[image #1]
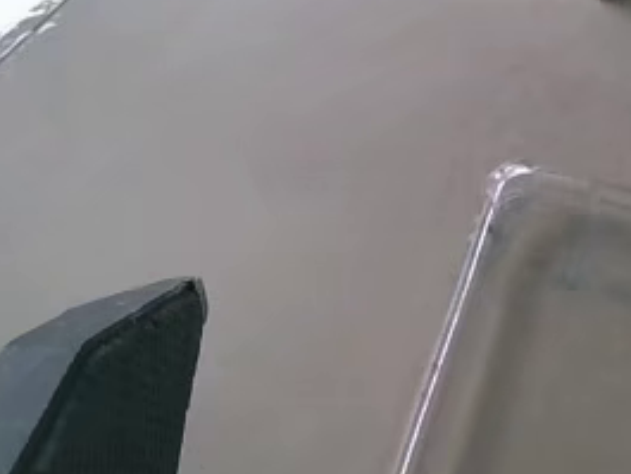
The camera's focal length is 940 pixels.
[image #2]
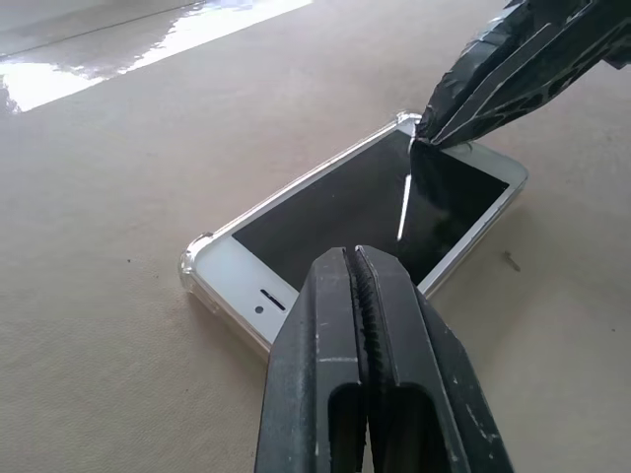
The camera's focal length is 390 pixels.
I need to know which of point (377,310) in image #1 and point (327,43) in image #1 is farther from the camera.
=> point (327,43) in image #1
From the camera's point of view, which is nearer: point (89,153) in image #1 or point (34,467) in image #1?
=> point (34,467) in image #1
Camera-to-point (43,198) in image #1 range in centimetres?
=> 21
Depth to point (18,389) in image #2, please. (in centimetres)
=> 9
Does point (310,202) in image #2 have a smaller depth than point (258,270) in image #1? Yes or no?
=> Yes.
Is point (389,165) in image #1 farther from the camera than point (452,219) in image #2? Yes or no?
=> Yes.
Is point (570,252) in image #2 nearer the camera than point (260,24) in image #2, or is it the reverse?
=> point (570,252) in image #2
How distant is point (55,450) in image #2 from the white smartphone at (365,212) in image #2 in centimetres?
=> 11
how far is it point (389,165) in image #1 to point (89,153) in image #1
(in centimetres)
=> 7
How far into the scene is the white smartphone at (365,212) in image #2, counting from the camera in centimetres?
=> 14
